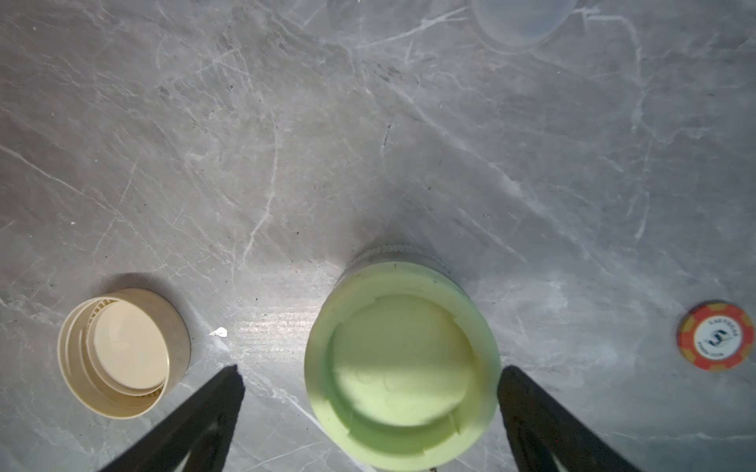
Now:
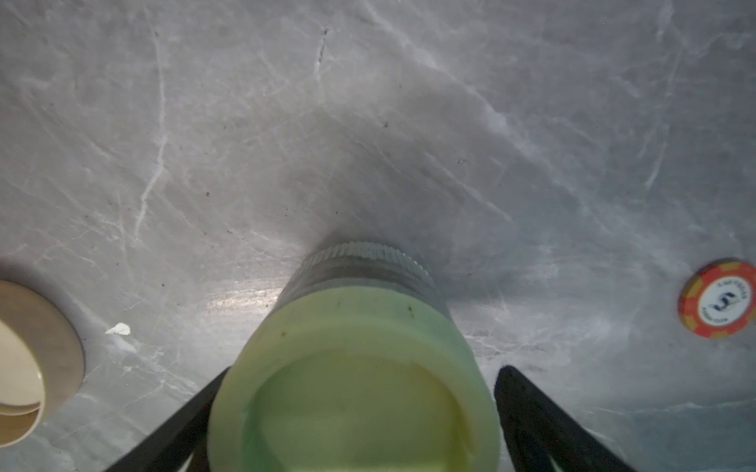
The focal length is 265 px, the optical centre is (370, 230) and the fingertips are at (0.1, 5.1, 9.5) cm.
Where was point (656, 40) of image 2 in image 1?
[632, 132]
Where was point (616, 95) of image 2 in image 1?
[604, 170]
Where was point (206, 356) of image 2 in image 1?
[281, 358]
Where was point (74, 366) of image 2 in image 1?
[184, 359]
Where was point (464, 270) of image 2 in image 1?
[489, 299]
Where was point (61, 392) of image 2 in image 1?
[174, 378]
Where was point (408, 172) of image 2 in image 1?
[445, 222]
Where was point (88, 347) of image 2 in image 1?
[194, 345]
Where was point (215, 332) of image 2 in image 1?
[291, 339]
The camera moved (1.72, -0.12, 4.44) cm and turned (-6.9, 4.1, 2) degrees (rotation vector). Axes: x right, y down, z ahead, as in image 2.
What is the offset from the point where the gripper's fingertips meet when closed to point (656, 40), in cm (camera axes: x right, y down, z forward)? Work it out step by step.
Match in image 1: (632, 132)
Lens distortion: small
Without the rotation = (632, 132) rotated by (6.9, -4.1, -2) degrees = (605, 93)
Shift in y = 93 - 40 = 53 px
Pixels from centre = 93 - 230 = -137 px
Depth = (focal length * move down - pixels from centre * move ahead) / shift = (265 * (-0.12) - (-137) * 4.44) / 53 = (-31.8 - (-608.28)) / 53 = 576.48 / 53 = 10.9 cm
Right of the camera ≈ 11.9 cm
Down from the camera ≈ -7.3 cm
Offset = (right, down, depth) - fingertips = (11.9, -7.3, 10.9) - (0.1, 5.1, 9.5) = (11.8, -12.4, 1.4) cm
Between the fingers? no
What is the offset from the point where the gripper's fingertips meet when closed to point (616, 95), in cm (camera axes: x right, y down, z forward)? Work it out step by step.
Match in image 1: (604, 170)
Lens distortion: small
Without the rotation = (604, 170) rotated by (6.9, -4.1, -2) degrees = (577, 132)
Shift in x = 577 - 616 = -39 px
Pixels from centre = 577 - 370 = 207 px
Depth = (focal length * move right - pixels from centre * move ahead) / shift = (265 * 1.72 - 207 * 4.44) / (-39) = (455.8 - 919.08) / (-39) = -463.28 / (-39) = 11.9 cm
Right of the camera ≈ 11.1 cm
Down from the camera ≈ -5.7 cm
Offset = (right, down, depth) - fingertips = (11.1, -5.7, 11.9) - (0.1, 5.1, 9.5) = (11.0, -10.8, 2.4) cm
Between the fingers? no
